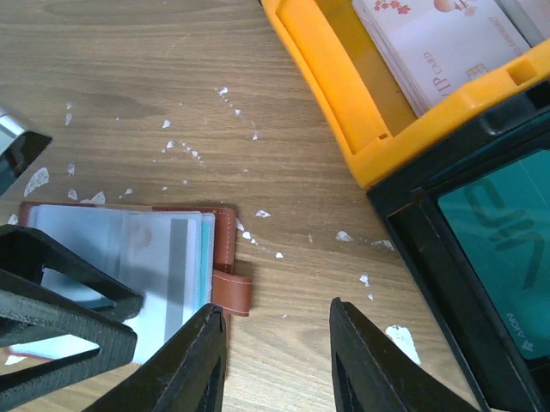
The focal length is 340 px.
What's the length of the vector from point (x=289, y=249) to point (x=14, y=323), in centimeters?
16.0
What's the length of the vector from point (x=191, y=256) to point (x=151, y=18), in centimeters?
17.6
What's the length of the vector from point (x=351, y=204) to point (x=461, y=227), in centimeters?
5.7
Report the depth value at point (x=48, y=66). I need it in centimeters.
26.0
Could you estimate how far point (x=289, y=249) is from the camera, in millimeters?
196
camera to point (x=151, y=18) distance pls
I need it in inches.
9.5
